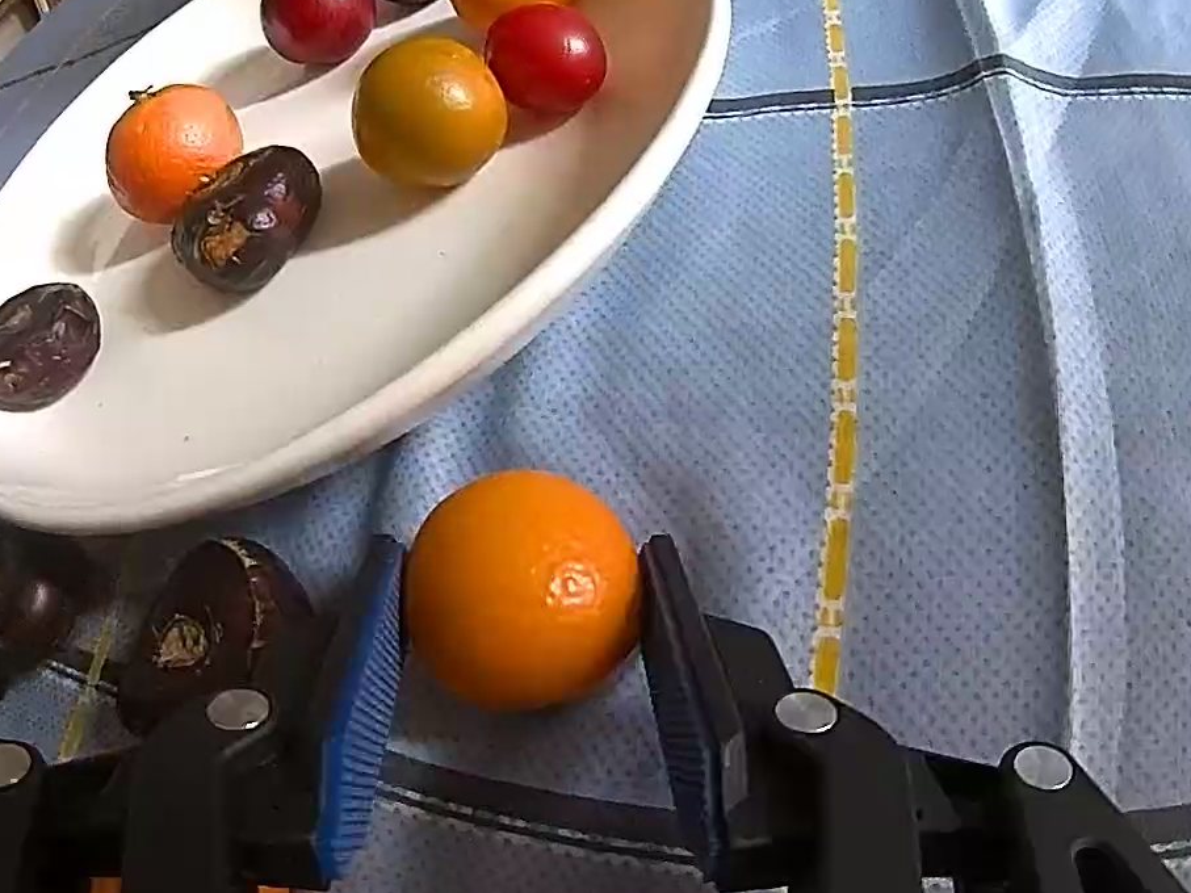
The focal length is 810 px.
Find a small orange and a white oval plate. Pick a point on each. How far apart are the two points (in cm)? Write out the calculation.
Small orange: at (523, 571), depth ≈ 10.6 cm
White oval plate: at (209, 399), depth ≈ 18.5 cm
Offset in the image plane ≈ 7.8 cm
Depth offset = 18.5 − 10.6 = 7.9 cm
Straight-line distance = √(offset in the image plane² + depth offset²) = √(7.8² + 7.9²) = 11.1 cm
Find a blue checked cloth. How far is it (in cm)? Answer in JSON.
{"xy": [1136, 352], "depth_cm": 11.8}
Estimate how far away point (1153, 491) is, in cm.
10.4
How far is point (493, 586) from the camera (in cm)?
10.5
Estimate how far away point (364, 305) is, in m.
0.185
